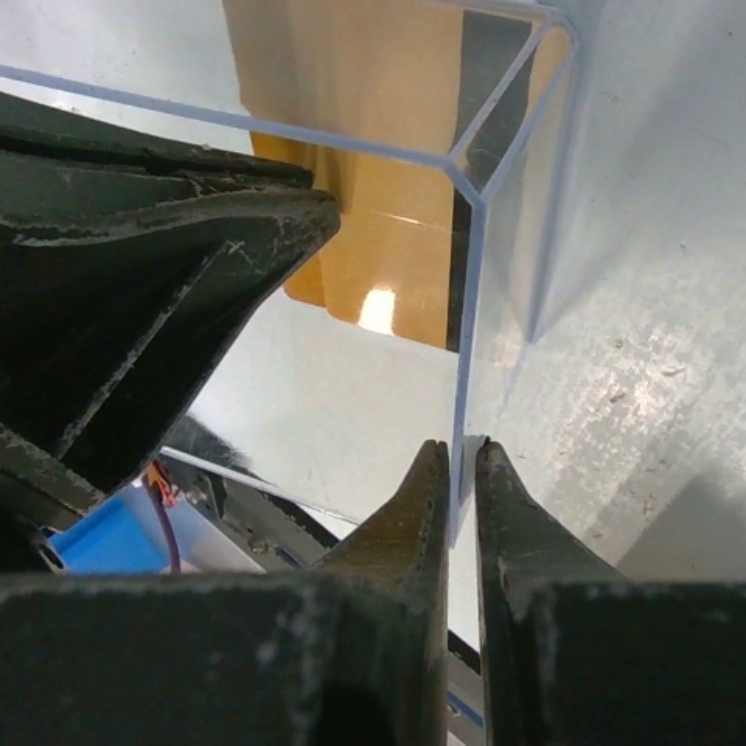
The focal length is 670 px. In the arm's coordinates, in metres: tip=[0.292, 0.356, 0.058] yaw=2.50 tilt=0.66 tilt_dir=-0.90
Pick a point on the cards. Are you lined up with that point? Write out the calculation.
Cards: pixel (401, 249)
Going straight down, the gripper lands at: (563, 354)
Error right in the picture: about -0.037 m
Error up in the picture: about 0.027 m
Picture right, in the arm's axes = (cos(yaw), sin(yaw)) = (cos(2.50), sin(2.50)) = (-0.801, 0.598)
Picture up, in the arm's axes = (-sin(yaw), cos(yaw)) = (-0.598, -0.801)
Move = error right * picture right + error up * picture up = -0.037 * (-0.801, 0.598) + 0.027 * (-0.598, -0.801) = (0.013, -0.044) m
Goal = tip + move = (0.292, 0.356) + (0.013, -0.044) = (0.305, 0.312) m
Length of the move = sqrt(0.013^2 + (-0.044)^2) = 0.046 m
Lined up (within 0.02 m)? 0.046 >= 0.02, so no
